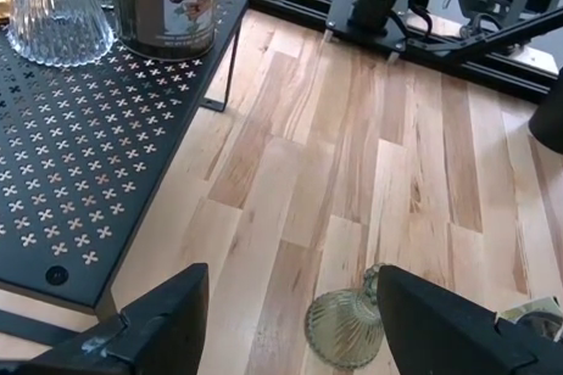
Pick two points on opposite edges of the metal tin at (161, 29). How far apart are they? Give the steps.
Physical span ≈ 7.0 cm
Edges: (117, 29), (213, 29)
Apparent span = 213 - 117 = 96 px
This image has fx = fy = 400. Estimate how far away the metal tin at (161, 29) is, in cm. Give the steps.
Distance from the camera = focal length · physical span / apparent span = 400 · 7.0 / 96 = 29.2 cm
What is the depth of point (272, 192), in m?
0.422
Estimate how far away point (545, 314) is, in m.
0.291
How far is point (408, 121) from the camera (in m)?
0.543
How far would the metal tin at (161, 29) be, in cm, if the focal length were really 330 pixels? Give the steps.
Distance from the camera = focal length · physical span / apparent span = 330 · 7.0 / 96 = 24.1 cm
